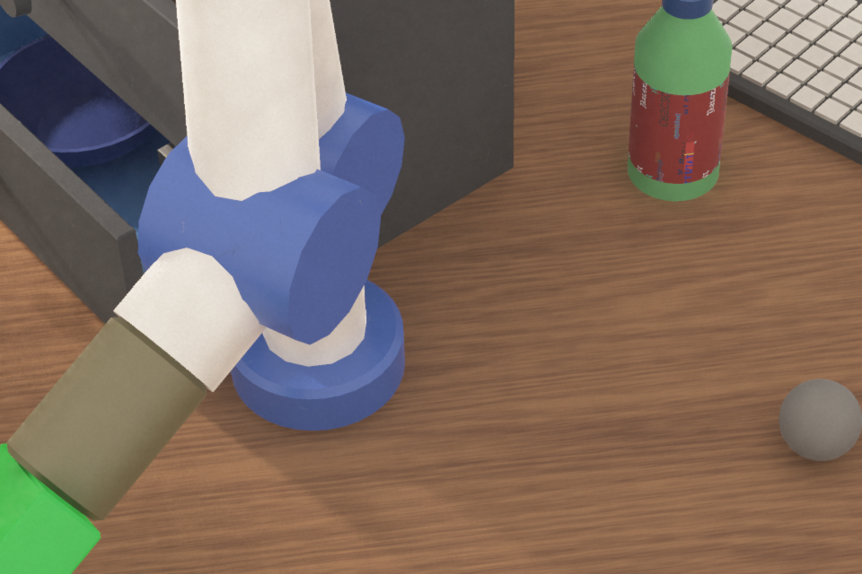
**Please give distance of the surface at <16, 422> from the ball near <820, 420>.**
They're about 45.0 cm apart.

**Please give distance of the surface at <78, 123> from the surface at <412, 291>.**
They're about 25.8 cm apart.

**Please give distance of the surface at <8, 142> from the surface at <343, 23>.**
They're about 21.4 cm apart.

